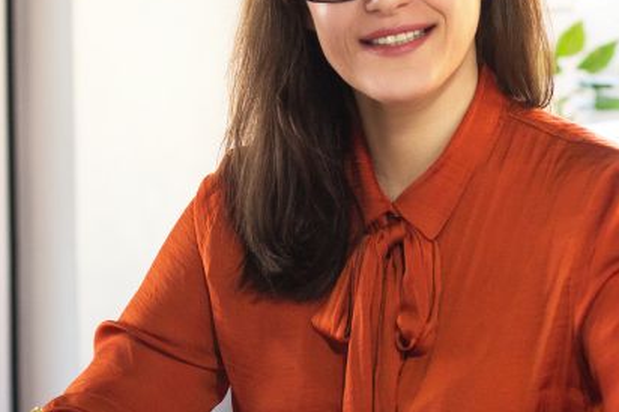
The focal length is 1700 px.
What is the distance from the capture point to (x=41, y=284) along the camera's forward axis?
3.98 metres

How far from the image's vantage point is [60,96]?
12.7ft

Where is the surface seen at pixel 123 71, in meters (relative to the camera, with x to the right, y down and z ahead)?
(-0.43, -0.31, 3.94)

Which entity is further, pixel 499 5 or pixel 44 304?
pixel 44 304

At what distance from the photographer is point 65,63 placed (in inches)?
151

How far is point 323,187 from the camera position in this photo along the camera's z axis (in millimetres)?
1939

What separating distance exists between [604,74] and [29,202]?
4.83ft

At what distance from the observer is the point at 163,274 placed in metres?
2.00

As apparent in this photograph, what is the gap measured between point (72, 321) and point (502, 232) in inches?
87.6

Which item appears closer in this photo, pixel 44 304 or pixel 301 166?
pixel 301 166

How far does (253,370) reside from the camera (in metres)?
1.91

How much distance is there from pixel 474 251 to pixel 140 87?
2.25m

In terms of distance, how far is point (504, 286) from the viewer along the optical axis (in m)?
1.81

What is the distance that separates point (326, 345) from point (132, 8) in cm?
220

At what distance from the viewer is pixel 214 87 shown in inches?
165

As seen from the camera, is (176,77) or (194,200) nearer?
(194,200)

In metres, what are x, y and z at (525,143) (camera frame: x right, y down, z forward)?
(0.24, -0.07, 1.90)

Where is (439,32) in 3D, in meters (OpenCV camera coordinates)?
(0.14, -0.19, 1.88)

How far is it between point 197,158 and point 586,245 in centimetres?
247

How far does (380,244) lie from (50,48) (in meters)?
2.15

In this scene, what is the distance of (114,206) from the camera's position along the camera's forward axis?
397 centimetres
